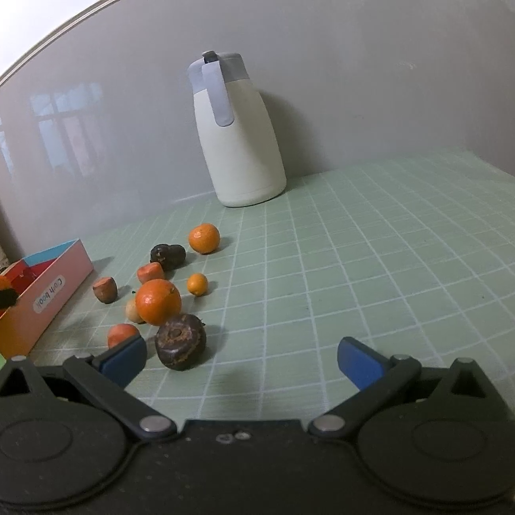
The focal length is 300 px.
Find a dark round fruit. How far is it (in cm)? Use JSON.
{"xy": [180, 342], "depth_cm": 19.9}
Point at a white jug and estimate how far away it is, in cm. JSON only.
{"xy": [237, 135], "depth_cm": 41.7}
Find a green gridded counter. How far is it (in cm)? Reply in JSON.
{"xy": [369, 258], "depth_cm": 25.8}
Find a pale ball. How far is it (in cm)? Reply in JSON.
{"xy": [132, 310], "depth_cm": 26.1}
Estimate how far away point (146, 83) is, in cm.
49.3
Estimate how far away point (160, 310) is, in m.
0.238
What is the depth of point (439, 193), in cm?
33.4
